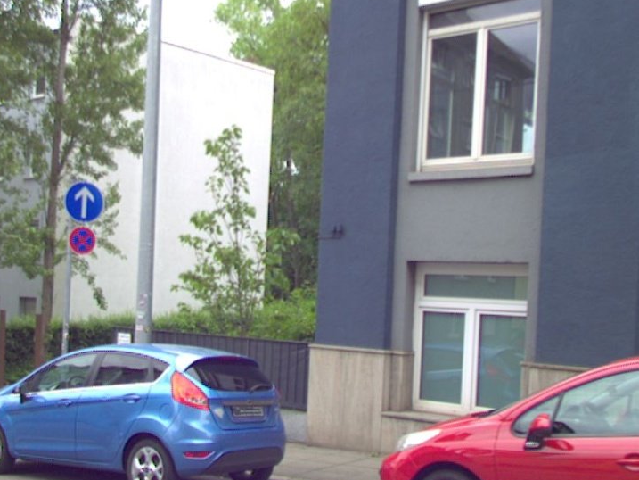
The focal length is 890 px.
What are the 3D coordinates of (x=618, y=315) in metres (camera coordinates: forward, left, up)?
(9.64, -3.06, -0.77)

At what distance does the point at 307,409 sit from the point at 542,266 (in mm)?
3356

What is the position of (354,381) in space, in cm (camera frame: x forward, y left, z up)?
(1133, -41, -174)

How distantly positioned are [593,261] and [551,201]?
2.65 ft

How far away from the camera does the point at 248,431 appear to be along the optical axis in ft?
27.2

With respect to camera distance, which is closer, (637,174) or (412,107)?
(637,174)

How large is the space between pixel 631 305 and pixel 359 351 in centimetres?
332

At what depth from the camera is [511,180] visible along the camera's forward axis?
10.6 metres

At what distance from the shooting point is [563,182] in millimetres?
10058

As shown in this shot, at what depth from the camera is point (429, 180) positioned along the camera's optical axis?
11.2m

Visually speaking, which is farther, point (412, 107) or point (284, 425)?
point (412, 107)

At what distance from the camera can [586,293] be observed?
9.81 meters

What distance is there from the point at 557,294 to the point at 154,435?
4.69 metres

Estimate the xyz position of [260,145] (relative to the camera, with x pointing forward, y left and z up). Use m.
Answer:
(37.59, 2.56, 3.82)

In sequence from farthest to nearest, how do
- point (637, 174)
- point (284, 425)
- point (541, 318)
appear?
point (541, 318)
point (637, 174)
point (284, 425)

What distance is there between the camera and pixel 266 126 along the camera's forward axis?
1493 inches

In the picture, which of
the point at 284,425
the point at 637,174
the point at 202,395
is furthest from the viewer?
the point at 637,174

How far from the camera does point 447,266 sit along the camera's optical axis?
11.2 meters

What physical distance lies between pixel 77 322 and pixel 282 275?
16868 millimetres

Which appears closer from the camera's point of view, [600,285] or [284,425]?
[284,425]

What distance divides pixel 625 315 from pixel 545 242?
44.4 inches

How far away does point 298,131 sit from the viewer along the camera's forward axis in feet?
148

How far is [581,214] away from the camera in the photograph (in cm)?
994
